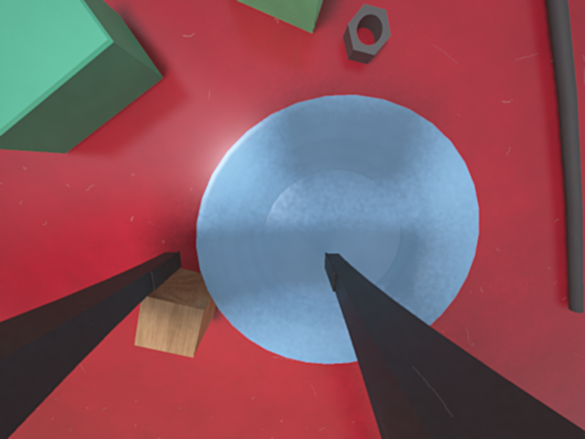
* **point (x=322, y=229) left-right relation to gripper:** right
* **the block at (x=65, y=71) offset from gripper (L/R):** 6.6 centimeters to the left
* **TCP centering move for the plate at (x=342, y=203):** 5.5 centimeters to the right, then 3.3 centimeters up
* **Cam-frame TCP up/down to face the block at (x=175, y=315):** down
* **the block at (x=65, y=71) vert. offset from the tool axis, wrist cam:** 9.1 centimeters up
* **lateral and vertical fingertip move to the nut:** 6.5 centimeters to the right, then 12.6 centimeters up
* **fingertip distance (point (x=99, y=396)):** 18.1 centimeters
* **gripper advance needed to reach the nut:** 0.8 centimeters
